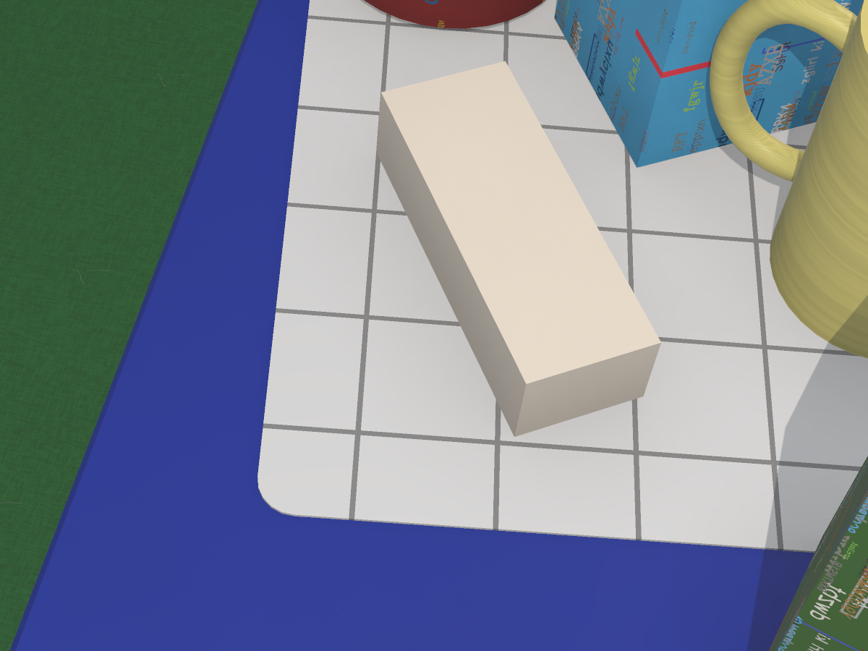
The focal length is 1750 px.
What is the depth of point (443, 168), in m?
0.52
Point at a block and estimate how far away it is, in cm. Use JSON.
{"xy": [514, 249], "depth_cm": 50.3}
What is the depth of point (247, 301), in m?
0.52
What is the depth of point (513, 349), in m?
0.48
